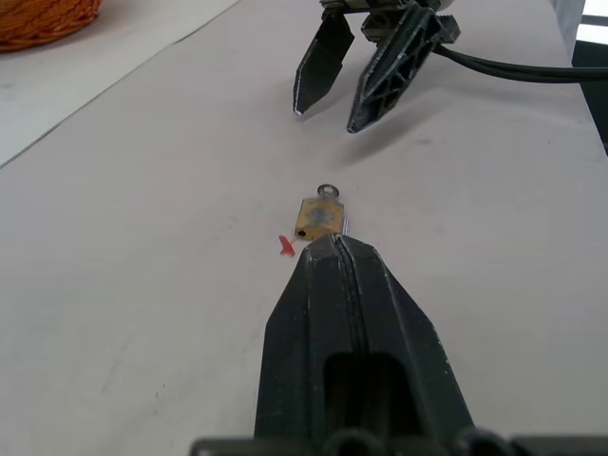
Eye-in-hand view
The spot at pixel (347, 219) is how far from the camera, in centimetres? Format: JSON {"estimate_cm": 19.3}
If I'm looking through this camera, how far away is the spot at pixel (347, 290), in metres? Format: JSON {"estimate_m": 0.068}
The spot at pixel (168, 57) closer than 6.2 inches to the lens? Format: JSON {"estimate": false}
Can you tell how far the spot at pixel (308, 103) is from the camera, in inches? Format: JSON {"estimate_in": 10.2}
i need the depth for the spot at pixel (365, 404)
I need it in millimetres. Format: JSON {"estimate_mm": 61}
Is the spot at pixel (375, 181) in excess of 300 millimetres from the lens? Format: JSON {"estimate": false}
